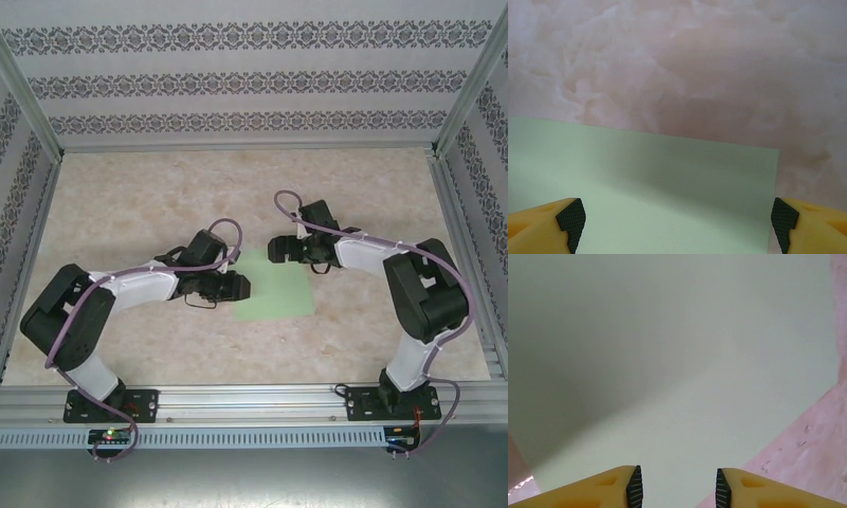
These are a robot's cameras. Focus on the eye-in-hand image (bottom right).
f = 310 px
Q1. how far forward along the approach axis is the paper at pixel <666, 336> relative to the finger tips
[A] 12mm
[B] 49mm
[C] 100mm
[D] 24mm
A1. B

